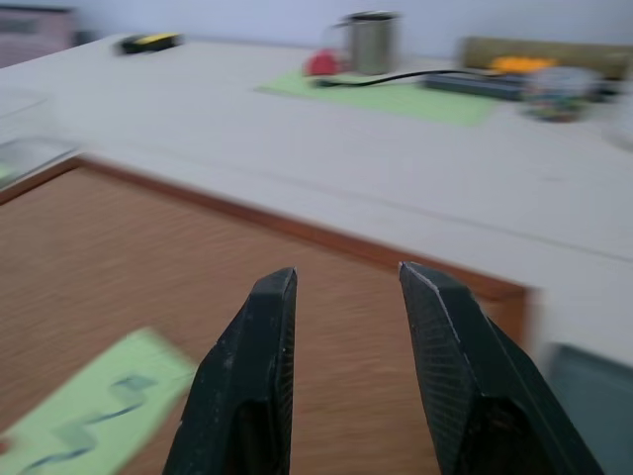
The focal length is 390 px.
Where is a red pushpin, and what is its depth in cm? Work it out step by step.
Position in the image: (321, 64)
Opposite edges: (306, 63), (337, 61)
Apparent span = √((337 − 306)² + (63 − 61)²) = 31 px
True span ≈ 4.2 cm
Distance = focal length × true span / apparent span = 390 × 4.2 / 31 = 52.8 cm
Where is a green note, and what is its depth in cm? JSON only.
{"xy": [102, 416], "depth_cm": 16.7}
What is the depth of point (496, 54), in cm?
51.8
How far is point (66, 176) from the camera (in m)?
0.337
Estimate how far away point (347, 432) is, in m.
0.157
